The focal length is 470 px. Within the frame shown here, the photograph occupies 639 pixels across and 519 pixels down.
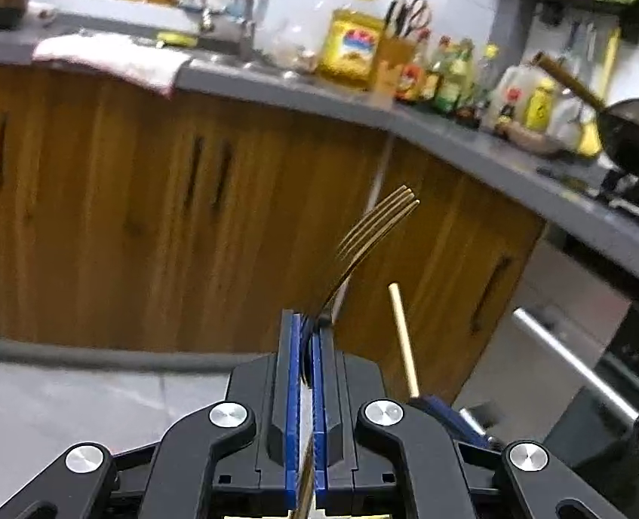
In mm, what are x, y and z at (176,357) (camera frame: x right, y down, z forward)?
(-371, 262, 1158)

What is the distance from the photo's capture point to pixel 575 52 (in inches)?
43.32

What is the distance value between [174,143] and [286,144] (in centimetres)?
24.0

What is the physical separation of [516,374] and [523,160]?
0.429m

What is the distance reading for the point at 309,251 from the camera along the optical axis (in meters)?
1.138

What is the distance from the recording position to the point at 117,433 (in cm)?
96.5

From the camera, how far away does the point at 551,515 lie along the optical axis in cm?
5.7

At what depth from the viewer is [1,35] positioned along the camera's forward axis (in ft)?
2.161

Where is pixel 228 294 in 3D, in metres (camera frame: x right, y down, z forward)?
(-0.219, 0.086, 1.114)

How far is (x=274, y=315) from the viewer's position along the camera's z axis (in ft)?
3.948

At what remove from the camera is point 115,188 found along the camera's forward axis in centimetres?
87.5

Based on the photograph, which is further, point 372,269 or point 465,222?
point 372,269

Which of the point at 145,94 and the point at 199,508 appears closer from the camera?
the point at 199,508

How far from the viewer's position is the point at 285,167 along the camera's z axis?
1.001 meters

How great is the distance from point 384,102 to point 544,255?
66.8 cm

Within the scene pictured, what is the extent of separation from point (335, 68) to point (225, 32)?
13.59 inches

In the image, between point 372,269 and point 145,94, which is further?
point 372,269

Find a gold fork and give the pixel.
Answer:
[369, 232]
